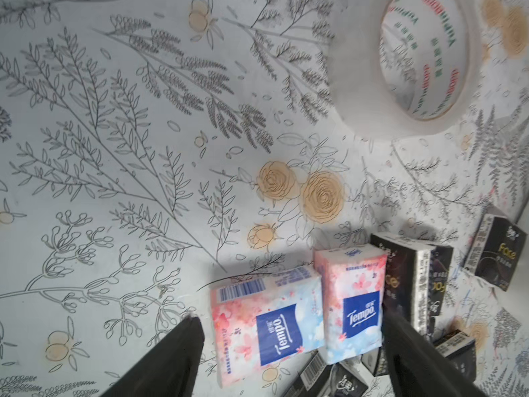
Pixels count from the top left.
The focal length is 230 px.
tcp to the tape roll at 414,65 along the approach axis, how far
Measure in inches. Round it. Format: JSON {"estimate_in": 6}
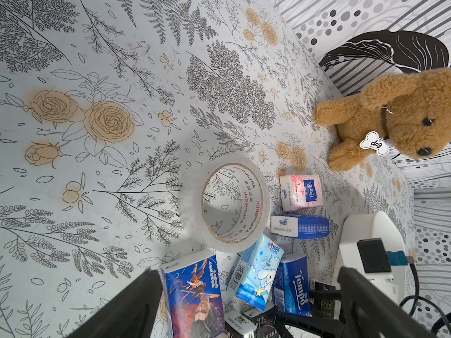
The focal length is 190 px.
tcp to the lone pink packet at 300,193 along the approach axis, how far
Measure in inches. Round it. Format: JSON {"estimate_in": 7}
